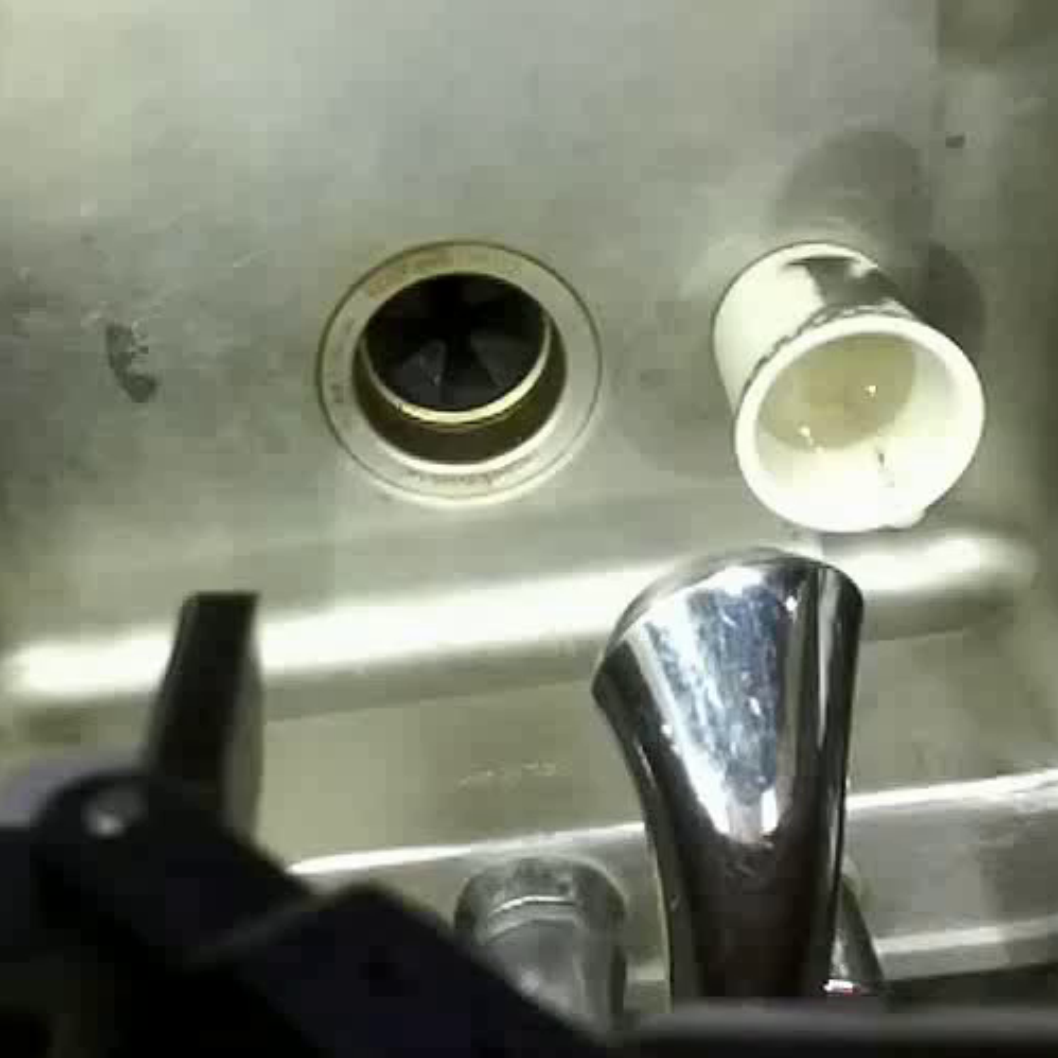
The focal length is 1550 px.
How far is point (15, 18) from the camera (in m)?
0.555
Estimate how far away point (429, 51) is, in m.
0.565
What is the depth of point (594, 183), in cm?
59.3
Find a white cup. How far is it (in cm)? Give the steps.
Location: (851, 384)
Endpoints: (726, 292), (938, 499)
Apparent size = √((938 − 726)² + (499 − 292)²) = 296 px
True size ≈ 11.4 cm
Depth = focal length × true size ÷ apparent size = 1550 × 11.4 ÷ 296 = 59.7 cm
